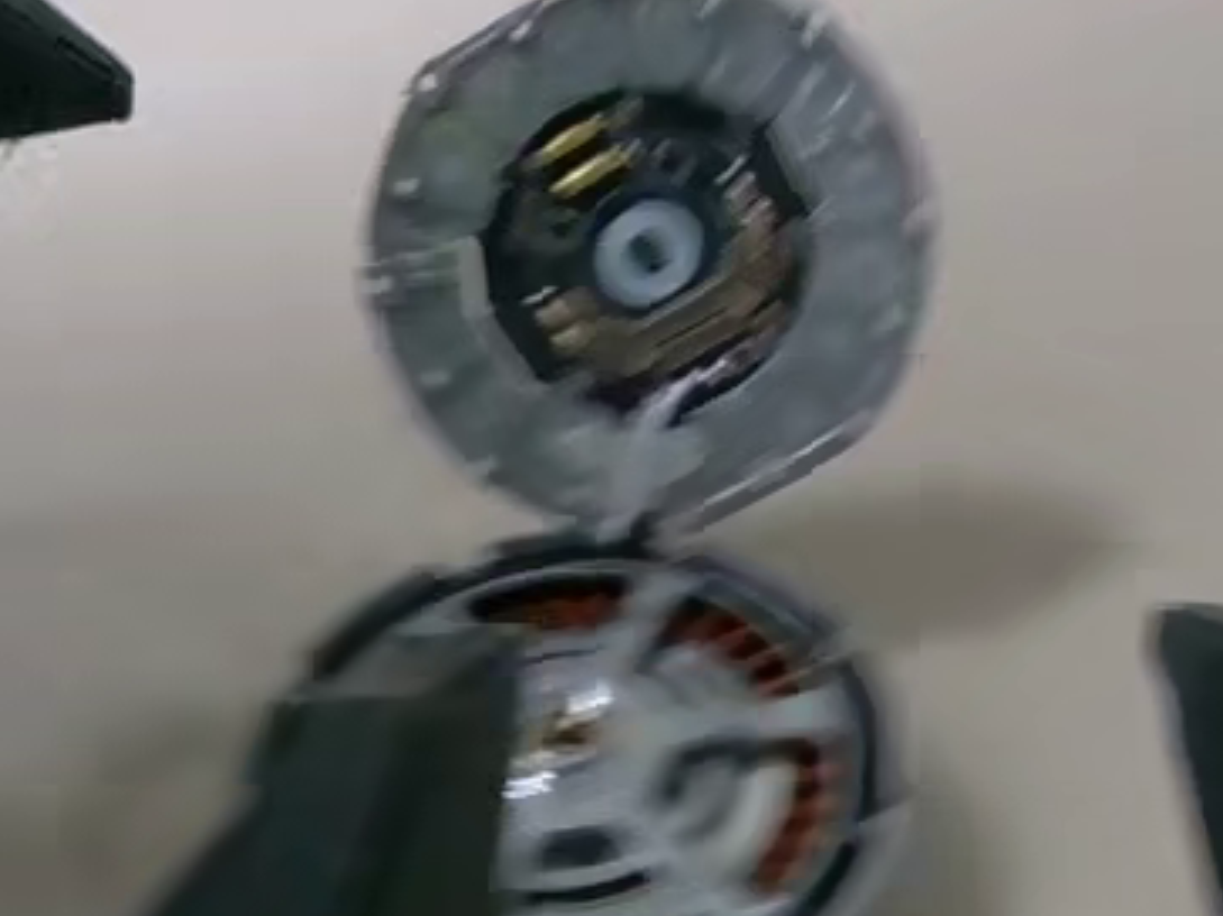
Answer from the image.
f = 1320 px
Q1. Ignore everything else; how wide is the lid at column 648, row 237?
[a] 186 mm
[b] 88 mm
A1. b

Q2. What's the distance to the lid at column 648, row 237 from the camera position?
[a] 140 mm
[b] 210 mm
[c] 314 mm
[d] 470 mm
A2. b

